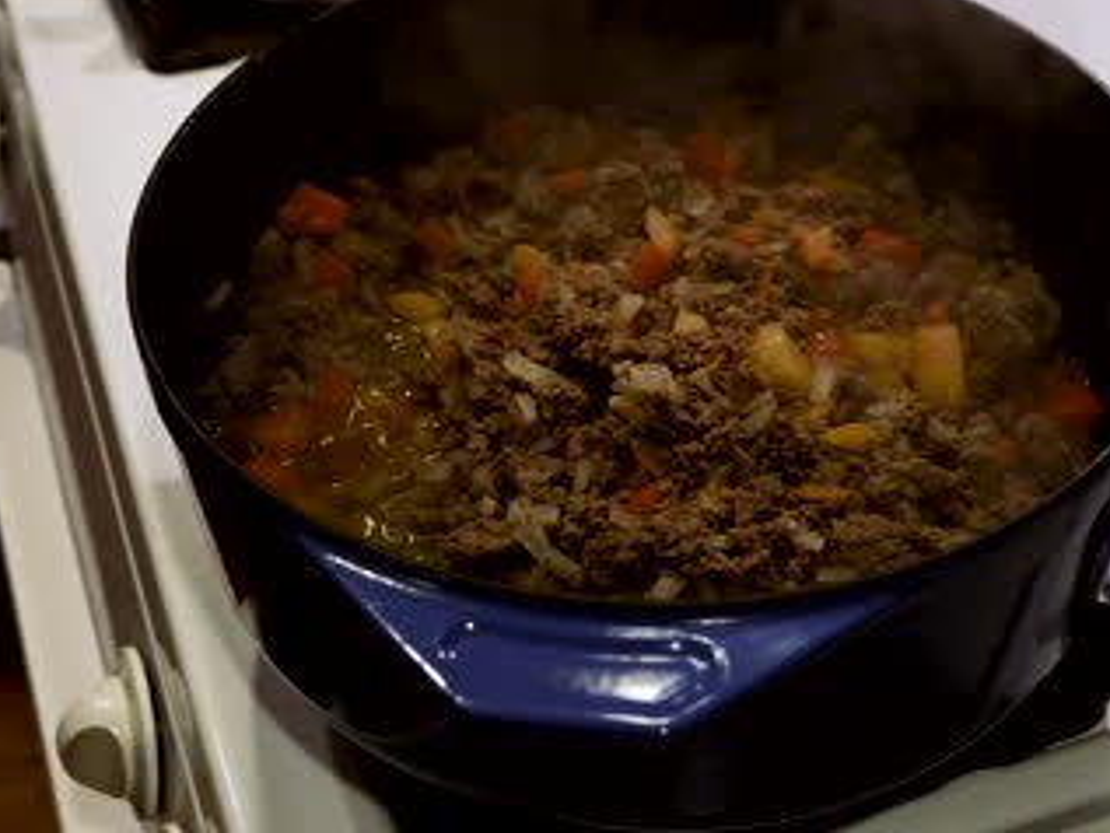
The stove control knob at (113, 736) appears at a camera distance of 0.809 m.
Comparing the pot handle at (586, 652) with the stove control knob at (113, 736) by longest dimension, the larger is the pot handle.
